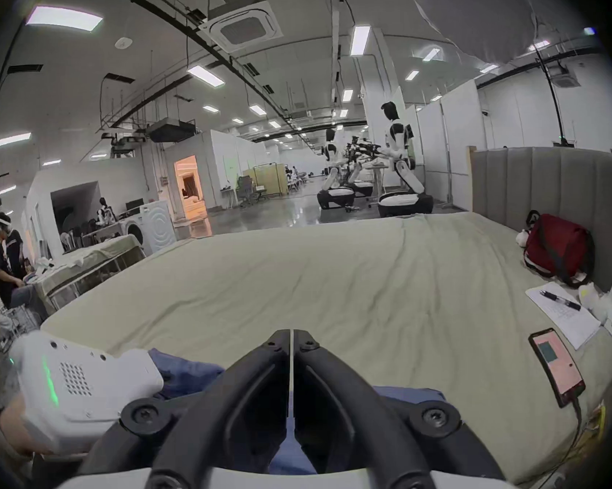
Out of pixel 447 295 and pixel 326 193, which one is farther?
pixel 326 193

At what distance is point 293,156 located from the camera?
7361 mm

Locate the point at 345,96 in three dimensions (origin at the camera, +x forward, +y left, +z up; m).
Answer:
(5.822, -1.431, 5.044)

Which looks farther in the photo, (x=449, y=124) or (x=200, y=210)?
(x=200, y=210)

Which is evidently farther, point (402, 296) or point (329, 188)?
point (329, 188)

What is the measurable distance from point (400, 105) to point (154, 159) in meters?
7.824

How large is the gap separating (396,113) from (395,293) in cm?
257.8

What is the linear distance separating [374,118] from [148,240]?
5920 millimetres

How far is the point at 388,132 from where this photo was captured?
219.8 cm

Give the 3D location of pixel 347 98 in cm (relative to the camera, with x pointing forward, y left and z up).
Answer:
(593.2, -152.7, 505.8)

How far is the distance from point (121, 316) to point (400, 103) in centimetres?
414.5

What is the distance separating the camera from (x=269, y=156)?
745.3 cm

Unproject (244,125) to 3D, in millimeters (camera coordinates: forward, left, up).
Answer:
(7148, 2403, 4806)

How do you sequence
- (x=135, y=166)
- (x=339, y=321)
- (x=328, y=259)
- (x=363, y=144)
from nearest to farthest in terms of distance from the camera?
(x=339, y=321) → (x=328, y=259) → (x=363, y=144) → (x=135, y=166)

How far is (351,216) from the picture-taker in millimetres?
3155

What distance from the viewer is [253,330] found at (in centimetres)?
37.7

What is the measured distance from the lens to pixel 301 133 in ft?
23.336

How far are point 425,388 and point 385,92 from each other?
21.341 ft

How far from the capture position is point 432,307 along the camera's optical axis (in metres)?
0.357

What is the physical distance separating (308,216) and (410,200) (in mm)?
1957

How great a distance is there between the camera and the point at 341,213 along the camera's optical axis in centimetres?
354.8

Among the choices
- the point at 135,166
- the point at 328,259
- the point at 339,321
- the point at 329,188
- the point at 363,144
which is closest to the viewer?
the point at 339,321

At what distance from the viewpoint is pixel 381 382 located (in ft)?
0.768
